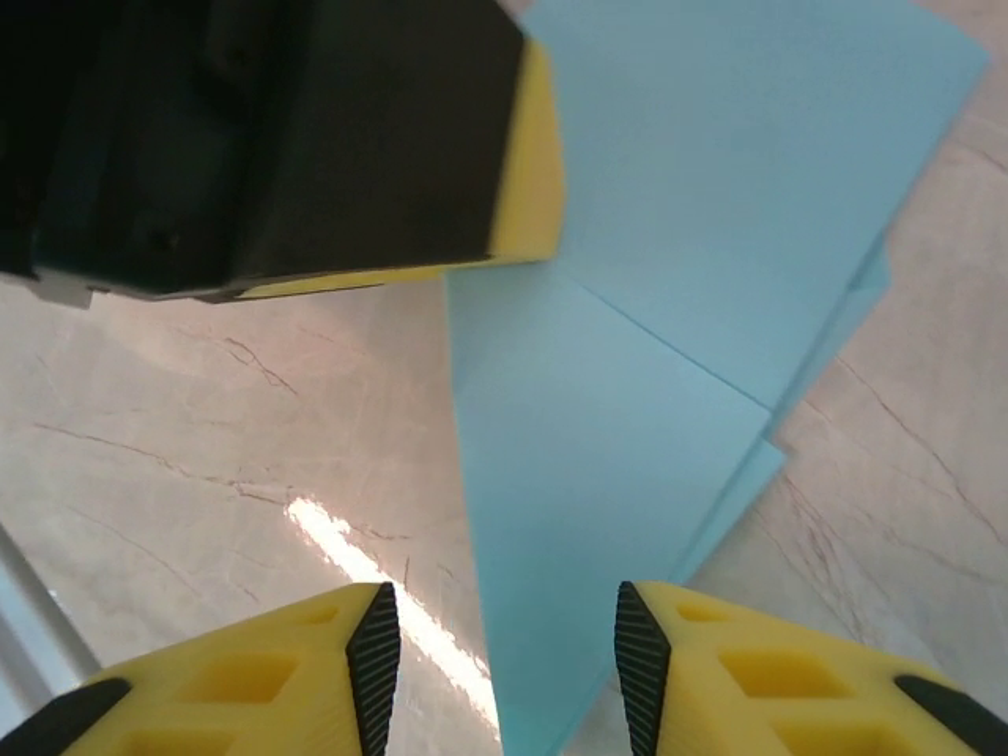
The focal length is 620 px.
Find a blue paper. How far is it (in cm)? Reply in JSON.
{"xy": [604, 444], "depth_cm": 14.5}
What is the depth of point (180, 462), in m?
0.180
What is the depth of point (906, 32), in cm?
14.6
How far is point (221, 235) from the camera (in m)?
0.078
